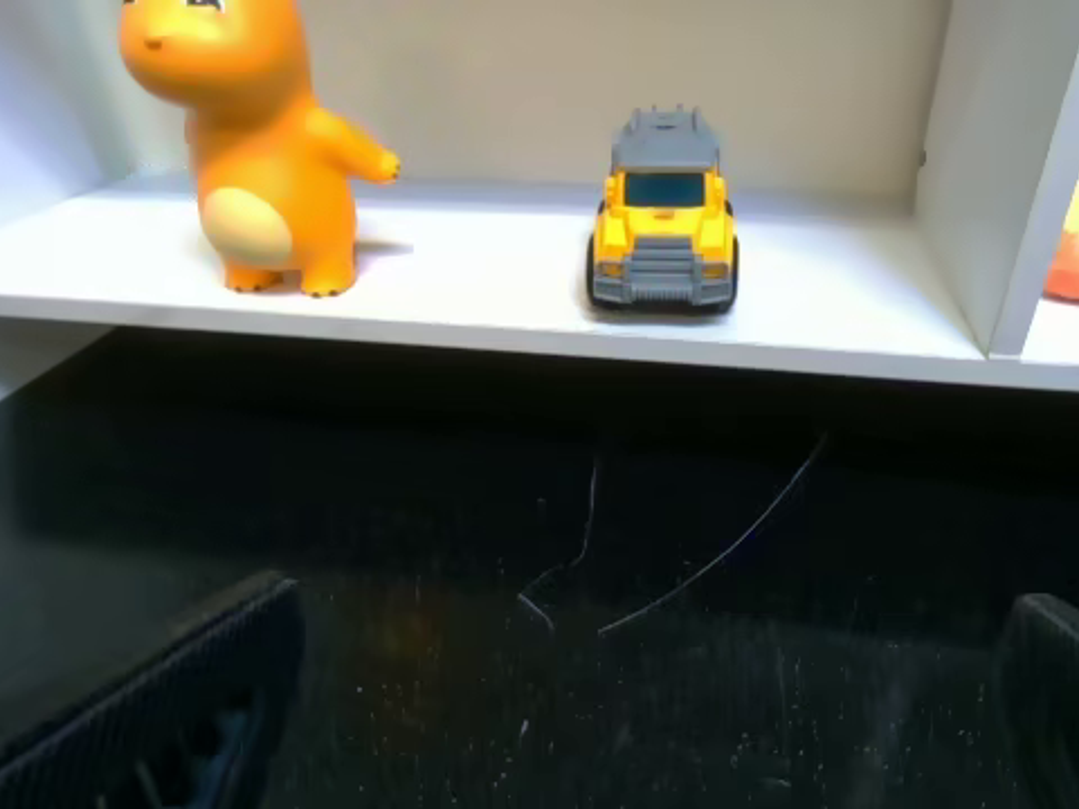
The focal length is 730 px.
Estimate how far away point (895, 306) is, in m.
0.314
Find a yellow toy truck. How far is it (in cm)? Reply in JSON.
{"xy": [662, 259], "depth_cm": 27.9}
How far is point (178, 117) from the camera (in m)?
0.493
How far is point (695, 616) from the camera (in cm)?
29.0
